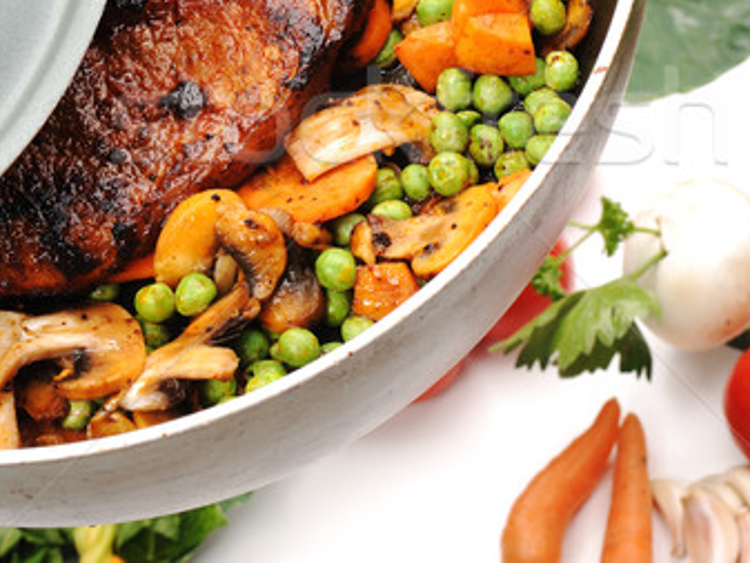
- far object the fresh herb sprig at [588, 312] vs the grilled meat at [172, 76]: the fresh herb sprig
- true width of the fresh herb sprig at [588, 312]: 1.9 inches
- spatial distance the fresh herb sprig at [588, 312] to the grilled meat at [172, 76]: 6.2 inches
